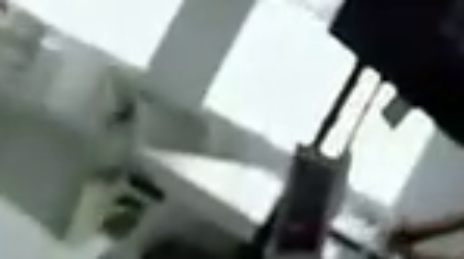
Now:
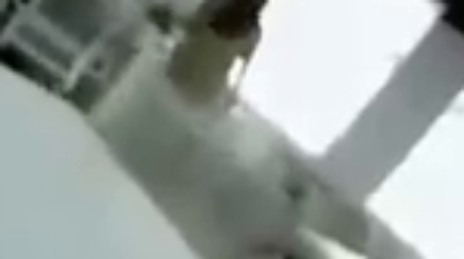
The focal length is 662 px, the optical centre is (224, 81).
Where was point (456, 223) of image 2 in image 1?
[295, 101]
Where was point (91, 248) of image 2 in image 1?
out of view
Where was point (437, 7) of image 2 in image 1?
out of view
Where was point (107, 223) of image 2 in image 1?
out of view
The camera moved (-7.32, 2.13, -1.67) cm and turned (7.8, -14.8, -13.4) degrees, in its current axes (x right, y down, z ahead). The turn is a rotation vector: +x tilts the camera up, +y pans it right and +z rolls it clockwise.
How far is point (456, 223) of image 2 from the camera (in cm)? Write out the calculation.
Match in image 1: (295, 101)
Lens distortion: too large to triangulate
Depth by eye ≈ 469.4 cm
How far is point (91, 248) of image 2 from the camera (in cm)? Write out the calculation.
Match in image 1: out of view, so can't triangulate
Depth by eye ≈ 84.6 cm
